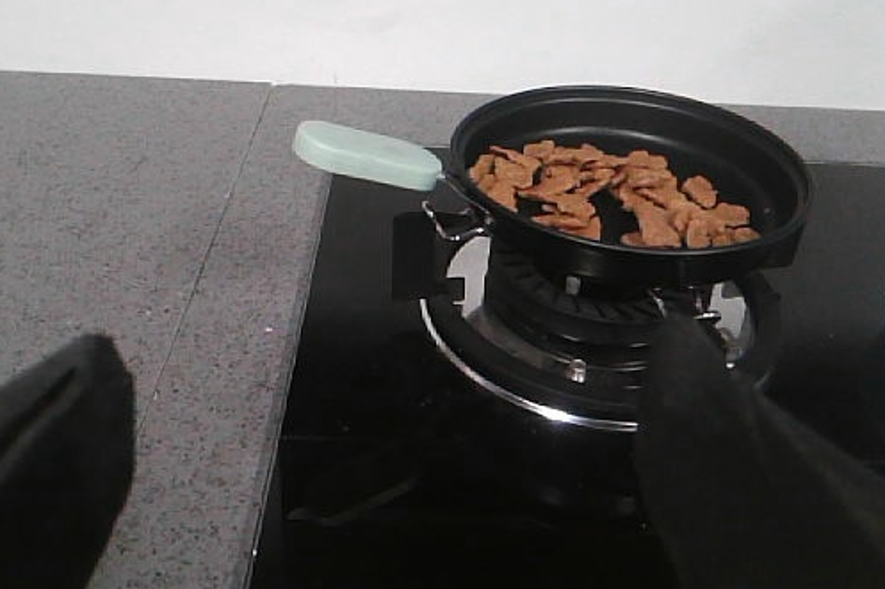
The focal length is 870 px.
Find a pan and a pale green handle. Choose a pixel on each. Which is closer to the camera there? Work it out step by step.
Pan: at (754, 168), depth ≈ 44.1 cm
Pale green handle: at (339, 150), depth ≈ 34.7 cm
Depths: 34.7 < 44.1
Answer: pale green handle
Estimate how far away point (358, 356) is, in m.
0.419
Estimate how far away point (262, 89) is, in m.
0.679
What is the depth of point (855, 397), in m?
0.409
